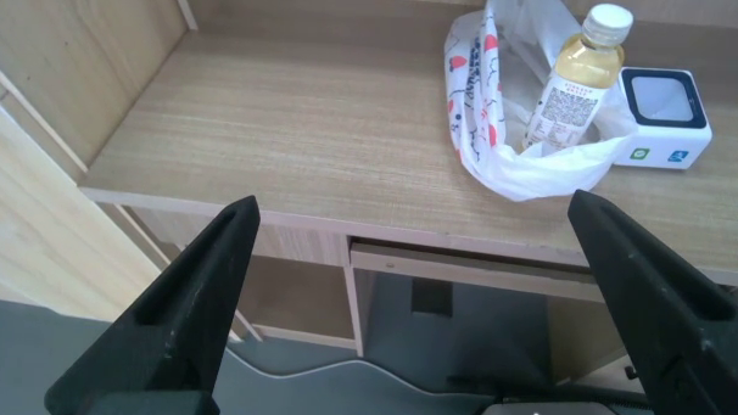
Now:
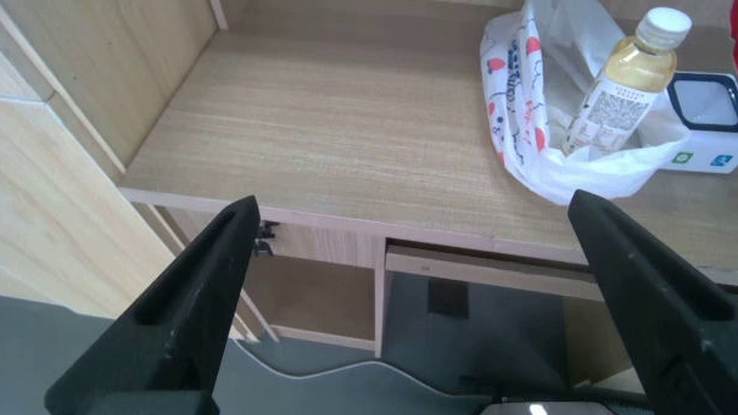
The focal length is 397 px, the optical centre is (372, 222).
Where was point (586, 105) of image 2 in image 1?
[540, 101]
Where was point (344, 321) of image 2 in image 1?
[325, 321]
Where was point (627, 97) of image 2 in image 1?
[577, 94]
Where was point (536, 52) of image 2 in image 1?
[492, 50]
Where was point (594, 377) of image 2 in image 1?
[575, 375]
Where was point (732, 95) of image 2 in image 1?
[688, 91]
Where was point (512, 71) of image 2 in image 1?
[472, 68]
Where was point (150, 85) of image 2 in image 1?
[113, 86]
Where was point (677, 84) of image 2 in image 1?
[635, 80]
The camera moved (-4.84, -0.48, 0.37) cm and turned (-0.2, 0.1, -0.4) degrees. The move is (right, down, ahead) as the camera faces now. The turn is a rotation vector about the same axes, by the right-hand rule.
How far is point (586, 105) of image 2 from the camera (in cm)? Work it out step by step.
In image 1: (540, 101)
Lens distortion: small
With the camera's turn undone = (540, 101) rotated by (0.2, -0.1, 0.4) degrees = (540, 101)
Disparity in x = 540 - 586 = -46 px
Pixels from centre = 540 - 372 = 168 px
Depth = (focal length * move right - pixels from centre * move ahead) / disparity = (397 * (-4.84) - 168 * 0.37) / (-46) = (-1921.48 - 62.16) / (-46) = -1983.64 / (-46) = 43.1 cm
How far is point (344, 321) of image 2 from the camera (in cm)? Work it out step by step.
In image 1: (325, 321)
Lens distortion: small
With the camera's turn undone = (325, 321) rotated by (0.2, -0.1, 0.4) degrees = (324, 319)
Disparity in x = 324 - 344 = -20 px
Pixels from centre = 324 - 372 = -48 px
Depth = (focal length * move right - pixels from centre * move ahead) / disparity = (397 * (-4.84) - (-48) * 0.37) / (-20) = (-1921.48 - (-17.76)) / (-20) = -1903.72 / (-20) = 95.2 cm
